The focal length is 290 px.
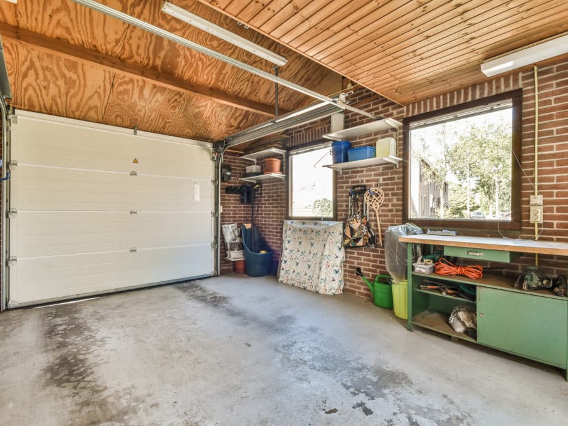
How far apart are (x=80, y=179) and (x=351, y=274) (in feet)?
14.6

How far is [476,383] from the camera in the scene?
88.0 inches

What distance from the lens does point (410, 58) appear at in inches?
112

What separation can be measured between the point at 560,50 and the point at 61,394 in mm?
4865

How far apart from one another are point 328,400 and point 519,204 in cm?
274

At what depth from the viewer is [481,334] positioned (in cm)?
267

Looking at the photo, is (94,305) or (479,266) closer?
(479,266)

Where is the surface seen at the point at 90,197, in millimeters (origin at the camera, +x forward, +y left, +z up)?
(4638, 2999, 241)

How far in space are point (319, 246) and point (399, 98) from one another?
257 cm

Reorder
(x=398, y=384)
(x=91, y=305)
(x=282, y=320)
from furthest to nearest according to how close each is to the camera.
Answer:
(x=91, y=305) > (x=282, y=320) > (x=398, y=384)

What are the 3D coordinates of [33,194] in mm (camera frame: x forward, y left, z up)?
(4202, 3499, 261)

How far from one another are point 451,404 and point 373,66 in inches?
119

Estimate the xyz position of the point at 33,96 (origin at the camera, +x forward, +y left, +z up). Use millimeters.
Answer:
(3929, 3271, 1527)

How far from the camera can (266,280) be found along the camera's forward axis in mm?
5643

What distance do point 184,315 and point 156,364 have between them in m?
1.20

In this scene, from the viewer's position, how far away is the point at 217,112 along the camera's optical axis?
16.4 feet

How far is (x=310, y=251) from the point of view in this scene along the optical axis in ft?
16.9

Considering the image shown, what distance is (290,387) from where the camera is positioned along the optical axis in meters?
2.24

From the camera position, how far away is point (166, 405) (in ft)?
6.76

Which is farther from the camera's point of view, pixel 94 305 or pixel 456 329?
pixel 94 305

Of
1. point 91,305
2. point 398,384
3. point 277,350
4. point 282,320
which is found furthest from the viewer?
point 91,305

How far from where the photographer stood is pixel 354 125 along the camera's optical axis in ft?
15.1

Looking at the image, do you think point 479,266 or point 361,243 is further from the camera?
point 361,243
